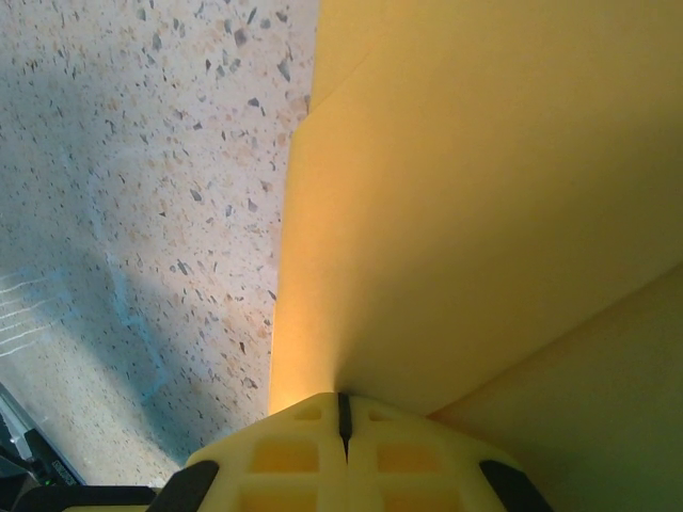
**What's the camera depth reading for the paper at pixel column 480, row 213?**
Looks like 58 mm.

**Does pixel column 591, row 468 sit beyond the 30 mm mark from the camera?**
yes

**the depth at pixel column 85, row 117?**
It's 128 mm away.

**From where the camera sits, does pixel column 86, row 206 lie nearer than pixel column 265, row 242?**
no

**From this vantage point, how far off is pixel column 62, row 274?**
It's roughly 199 mm from the lens.

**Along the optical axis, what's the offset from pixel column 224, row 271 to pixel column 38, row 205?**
79 mm behind.

